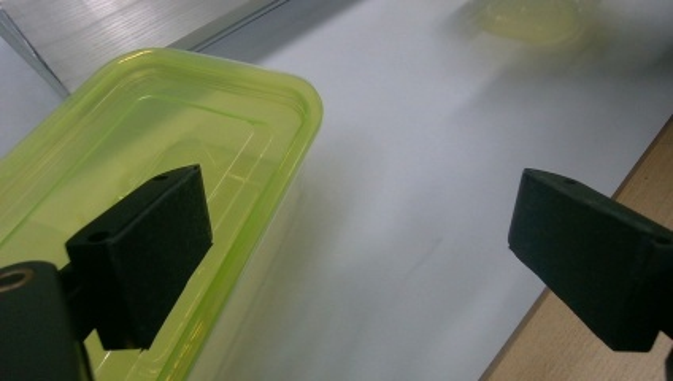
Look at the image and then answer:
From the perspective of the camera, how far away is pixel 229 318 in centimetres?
14.1

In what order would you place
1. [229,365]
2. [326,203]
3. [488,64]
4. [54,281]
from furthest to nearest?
[488,64]
[326,203]
[229,365]
[54,281]

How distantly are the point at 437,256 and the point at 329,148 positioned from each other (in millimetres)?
80

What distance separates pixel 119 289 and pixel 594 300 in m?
0.088

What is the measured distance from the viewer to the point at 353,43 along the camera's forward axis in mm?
233

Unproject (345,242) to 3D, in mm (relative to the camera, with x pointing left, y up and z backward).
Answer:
(-5, -24, -157)

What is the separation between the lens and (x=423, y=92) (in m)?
0.206

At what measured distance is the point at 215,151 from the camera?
0.612 ft

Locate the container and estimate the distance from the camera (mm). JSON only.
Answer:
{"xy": [135, 153], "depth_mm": 191}

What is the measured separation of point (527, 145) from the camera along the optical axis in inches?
7.13

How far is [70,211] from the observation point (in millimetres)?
172

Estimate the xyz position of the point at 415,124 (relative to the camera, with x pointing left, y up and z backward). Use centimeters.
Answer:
(-4.5, 3.7, -19.3)

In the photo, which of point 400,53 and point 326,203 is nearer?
point 326,203

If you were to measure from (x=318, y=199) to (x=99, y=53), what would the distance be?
0.176m

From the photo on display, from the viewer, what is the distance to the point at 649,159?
0.172 m

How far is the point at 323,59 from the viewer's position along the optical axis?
0.227 metres

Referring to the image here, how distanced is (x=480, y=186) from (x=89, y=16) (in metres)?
0.285

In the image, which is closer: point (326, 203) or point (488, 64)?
point (326, 203)
